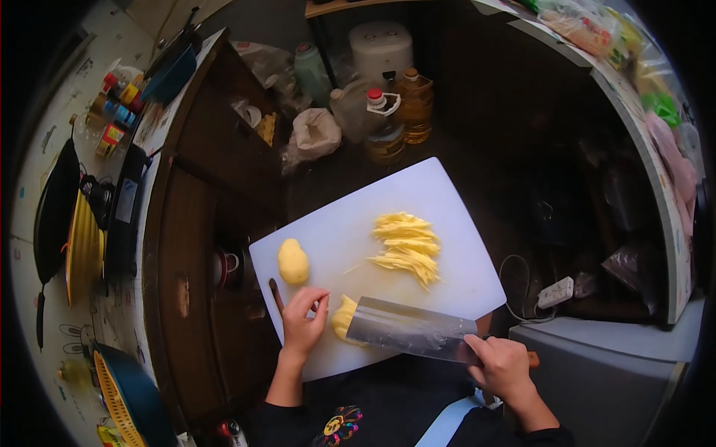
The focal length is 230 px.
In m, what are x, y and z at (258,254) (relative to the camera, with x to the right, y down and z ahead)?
(-0.221, 0.039, 0.459)

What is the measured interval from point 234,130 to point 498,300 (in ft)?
2.658

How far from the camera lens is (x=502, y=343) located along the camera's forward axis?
249mm

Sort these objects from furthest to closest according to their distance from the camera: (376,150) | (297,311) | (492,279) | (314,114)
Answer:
(314,114), (376,150), (492,279), (297,311)

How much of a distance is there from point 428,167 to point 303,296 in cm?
32.7

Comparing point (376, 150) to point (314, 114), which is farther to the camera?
point (314, 114)

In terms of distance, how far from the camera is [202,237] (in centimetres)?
44.1

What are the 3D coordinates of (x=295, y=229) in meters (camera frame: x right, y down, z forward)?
(-0.131, -0.013, 0.449)

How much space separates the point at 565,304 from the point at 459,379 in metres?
0.594

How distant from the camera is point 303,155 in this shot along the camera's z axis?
0.862m

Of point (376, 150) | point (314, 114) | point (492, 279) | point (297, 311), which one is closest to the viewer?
point (297, 311)

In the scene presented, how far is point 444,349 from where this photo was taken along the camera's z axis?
11.28 inches

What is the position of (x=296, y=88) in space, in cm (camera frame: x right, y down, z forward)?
(-29.7, -68.0, 87.2)

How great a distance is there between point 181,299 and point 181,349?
0.340 ft

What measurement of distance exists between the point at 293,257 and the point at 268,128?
78.7cm

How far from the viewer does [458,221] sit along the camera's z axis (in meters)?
0.396

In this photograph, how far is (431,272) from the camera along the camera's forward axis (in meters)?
0.380

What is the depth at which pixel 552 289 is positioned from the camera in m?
0.580

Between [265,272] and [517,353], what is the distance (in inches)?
18.75

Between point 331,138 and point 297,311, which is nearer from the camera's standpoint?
point 297,311

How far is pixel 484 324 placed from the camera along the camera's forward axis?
1.373 feet

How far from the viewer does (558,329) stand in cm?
44.5

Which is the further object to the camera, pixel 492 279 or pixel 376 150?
pixel 376 150
